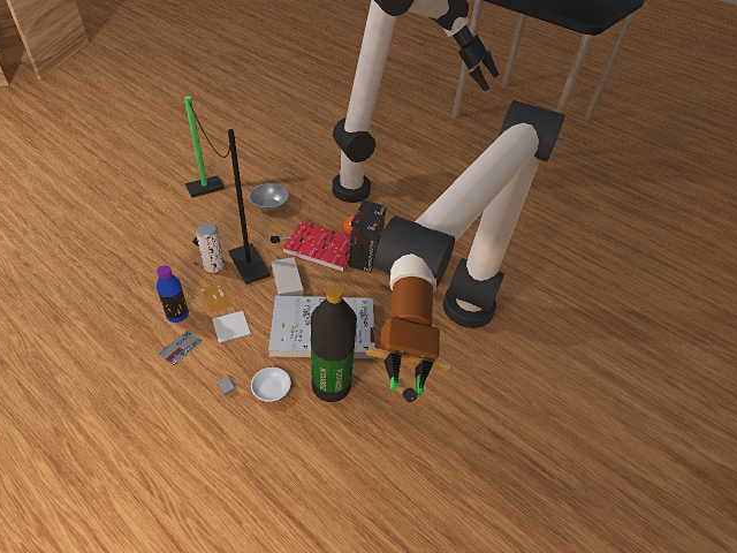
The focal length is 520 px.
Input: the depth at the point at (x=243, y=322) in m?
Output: 1.26 m
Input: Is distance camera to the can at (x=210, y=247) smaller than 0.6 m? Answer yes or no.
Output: No
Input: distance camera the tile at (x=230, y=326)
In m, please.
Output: 1.24 m
